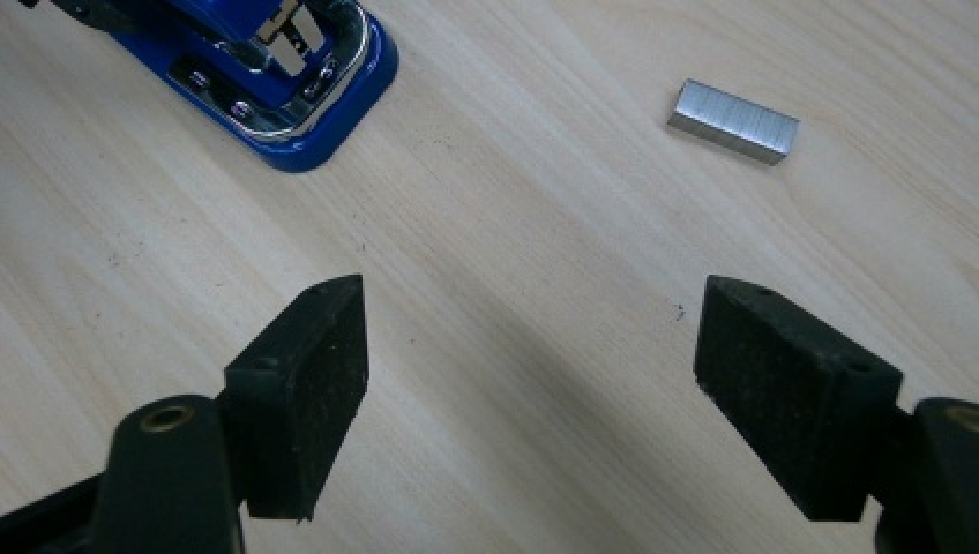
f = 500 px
If the picture were rotated 90 degrees clockwise, would the stapler at pixel <282, 63> appear below or above the grey metallic staple strip at pixel <714, 116>?
[a] above
[b] below
=> [a]
If a wiper moved rightward across the whole photo, which would it pass later, the stapler at pixel <282, 63> or the grey metallic staple strip at pixel <714, 116>?
[a] the stapler
[b] the grey metallic staple strip
=> [b]
